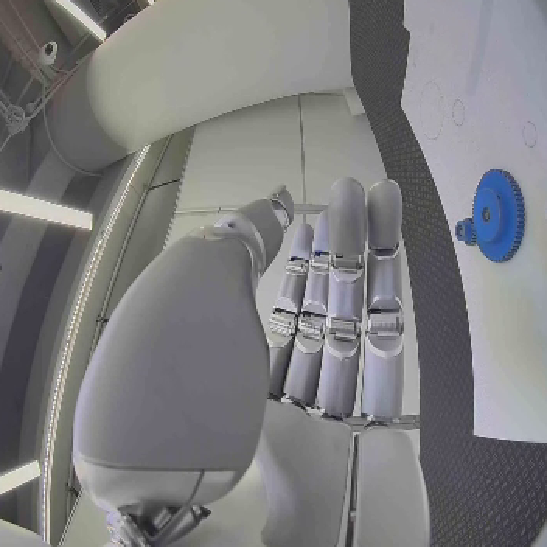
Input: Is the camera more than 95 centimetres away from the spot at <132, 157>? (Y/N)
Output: Y
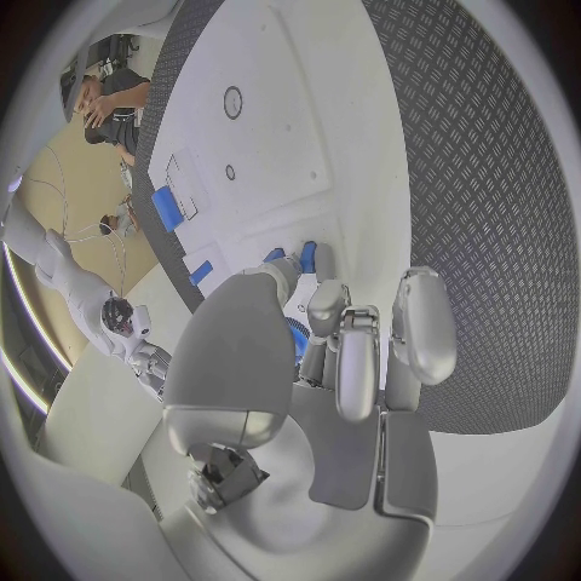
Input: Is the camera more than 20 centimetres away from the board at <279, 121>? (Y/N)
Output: N
